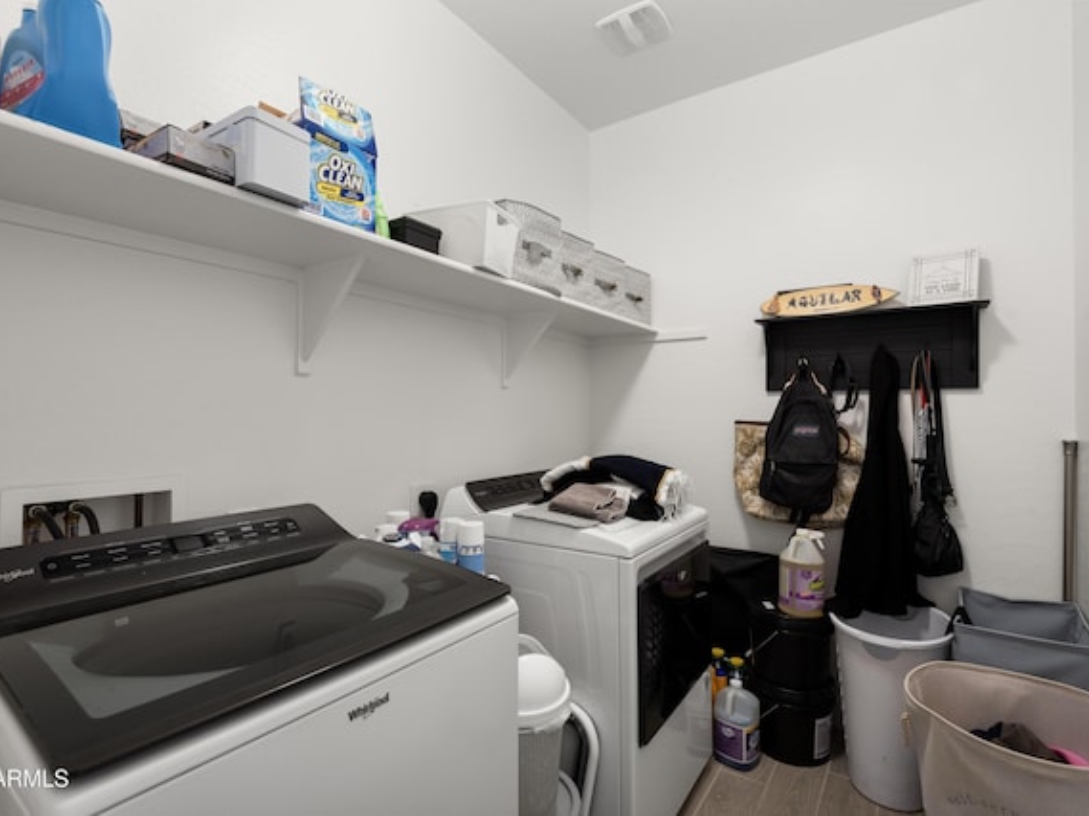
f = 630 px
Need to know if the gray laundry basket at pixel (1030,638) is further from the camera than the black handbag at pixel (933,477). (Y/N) N
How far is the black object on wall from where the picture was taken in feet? I'd estimate 6.5 ft.
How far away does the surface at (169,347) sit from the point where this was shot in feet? Maybe 4.0 ft.
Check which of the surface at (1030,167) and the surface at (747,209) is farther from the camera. That's the surface at (747,209).
